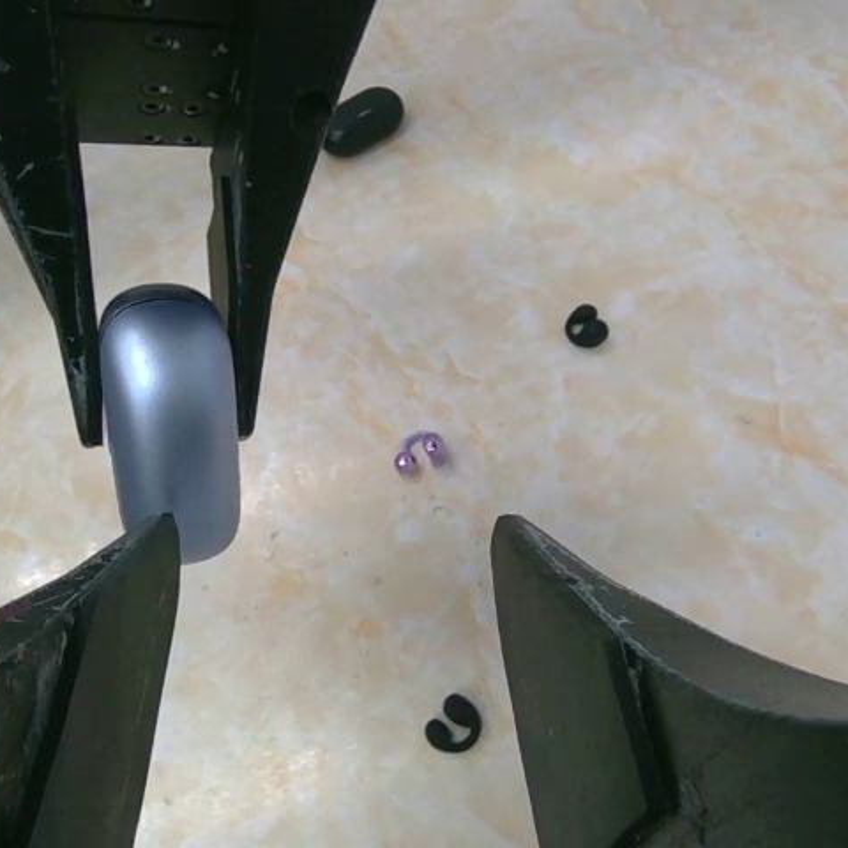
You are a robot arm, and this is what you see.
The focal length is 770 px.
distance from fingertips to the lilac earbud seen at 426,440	0.274 m
